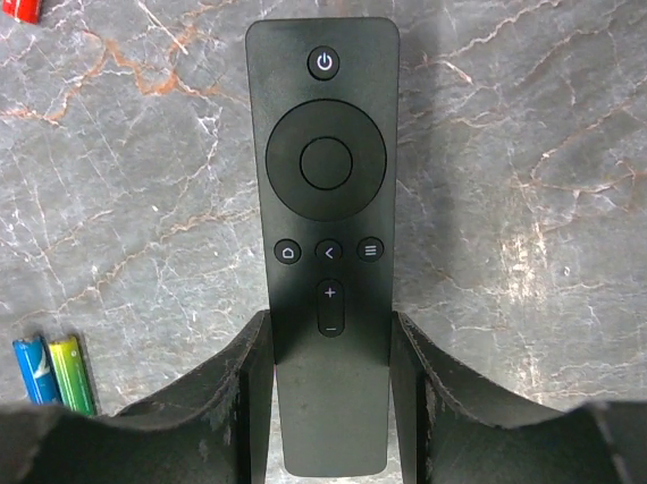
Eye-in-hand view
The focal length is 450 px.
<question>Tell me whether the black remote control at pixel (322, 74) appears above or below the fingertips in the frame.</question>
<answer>Above.</answer>
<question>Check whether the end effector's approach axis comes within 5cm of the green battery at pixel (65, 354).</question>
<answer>No.</answer>
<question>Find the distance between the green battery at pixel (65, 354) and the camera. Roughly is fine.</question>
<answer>18cm.</answer>
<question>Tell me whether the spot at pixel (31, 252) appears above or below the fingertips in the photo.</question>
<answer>Above.</answer>
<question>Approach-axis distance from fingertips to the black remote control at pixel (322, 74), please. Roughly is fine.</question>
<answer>3cm.</answer>
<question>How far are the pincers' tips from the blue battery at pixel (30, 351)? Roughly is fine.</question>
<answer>14cm.</answer>
